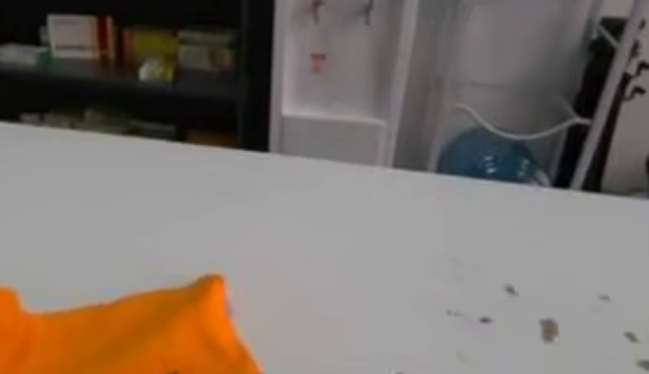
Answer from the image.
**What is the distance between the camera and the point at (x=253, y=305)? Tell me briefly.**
284 millimeters or so.

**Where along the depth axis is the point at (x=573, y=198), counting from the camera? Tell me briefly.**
About 408 millimeters.

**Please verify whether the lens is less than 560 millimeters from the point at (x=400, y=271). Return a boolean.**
True

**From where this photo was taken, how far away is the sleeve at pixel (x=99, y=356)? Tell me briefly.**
Depth: 242 millimeters.

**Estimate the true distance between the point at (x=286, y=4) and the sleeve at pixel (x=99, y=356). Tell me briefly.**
~1136 millimeters

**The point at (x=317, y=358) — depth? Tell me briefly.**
Somewhere near 257 millimeters.

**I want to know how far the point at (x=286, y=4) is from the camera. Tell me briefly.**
Close to 1285 millimeters.

